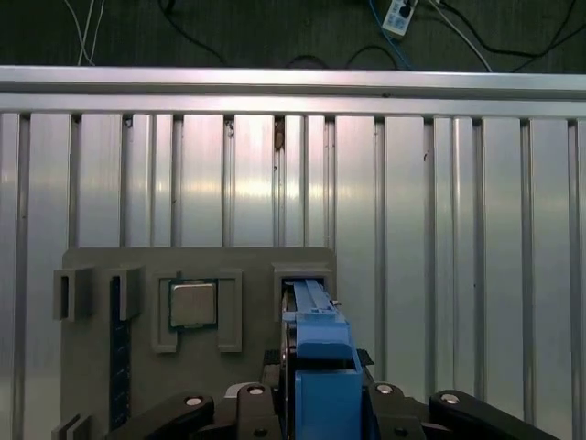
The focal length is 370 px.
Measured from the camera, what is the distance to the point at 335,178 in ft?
0.948

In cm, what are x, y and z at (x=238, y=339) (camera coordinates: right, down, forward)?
(-3.8, 8.5, 26.7)

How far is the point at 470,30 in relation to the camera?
117.1 cm

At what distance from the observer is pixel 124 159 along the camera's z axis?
0.939ft

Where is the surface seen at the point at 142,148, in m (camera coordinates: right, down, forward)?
(-0.117, -0.059, 0.285)

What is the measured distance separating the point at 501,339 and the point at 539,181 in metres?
0.131

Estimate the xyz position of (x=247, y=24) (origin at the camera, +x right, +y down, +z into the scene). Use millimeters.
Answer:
(-137, -632, 1142)

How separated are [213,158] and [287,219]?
76 mm

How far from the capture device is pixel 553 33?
1.182m

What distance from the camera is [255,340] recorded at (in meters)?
0.272

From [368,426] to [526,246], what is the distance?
9.96 inches

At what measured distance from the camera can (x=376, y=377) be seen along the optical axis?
284 mm

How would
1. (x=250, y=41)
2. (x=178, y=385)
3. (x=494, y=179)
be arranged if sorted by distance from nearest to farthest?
(x=178, y=385) → (x=494, y=179) → (x=250, y=41)

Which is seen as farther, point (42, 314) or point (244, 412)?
point (42, 314)

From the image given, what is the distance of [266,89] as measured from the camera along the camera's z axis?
29.2 centimetres

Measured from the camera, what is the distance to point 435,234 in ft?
0.949

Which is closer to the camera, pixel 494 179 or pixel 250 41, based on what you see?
pixel 494 179

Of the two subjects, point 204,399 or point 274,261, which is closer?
point 204,399

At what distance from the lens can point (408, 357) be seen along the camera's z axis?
0.935 ft

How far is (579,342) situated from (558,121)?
180 millimetres

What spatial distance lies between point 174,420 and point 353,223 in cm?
21.4

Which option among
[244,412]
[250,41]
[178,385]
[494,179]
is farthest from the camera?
[250,41]

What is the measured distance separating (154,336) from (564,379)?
322 millimetres
